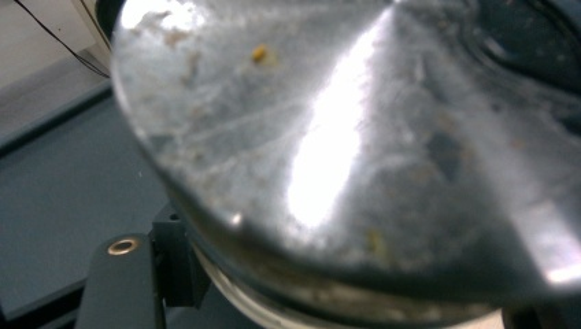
- Along the viewing direction, how far away is pixel [15, 14]? Reply in plain English.
- Pixel [15, 14] has a depth from the camera of 1.44 m.
- Estimate the distance between the camera and pixel [43, 56]. Reply in plain English.
- By my estimate, pixel [43, 56] is 1.53 m from the camera.
- Distance of pixel [36, 22] from the lens? Reply in plain English.
- In this image, the depth of pixel [36, 22] is roughly 1.49 m.
- Let me know the depth of pixel [65, 30]. Reply in plain English.
- The camera is separated from pixel [65, 30] by 1.58 m.
- Measure how far pixel [36, 22] and pixel [65, 30] are from each other. Reply in plain English.
- The Euclidean distance from pixel [36, 22] to pixel [65, 30] measures 0.12 m.
- Pixel [59, 23] is how far from the camera? Reply in plain English.
- The scene depth at pixel [59, 23] is 1.55 m.
- Is pixel [18, 50] less than 3 m from the camera? Answer yes or no.
- Yes
- Distance between pixel [59, 23] and pixel [18, 50] please
Reply in plain English.
- Taking depth into account, pixel [59, 23] and pixel [18, 50] are 0.23 m apart.
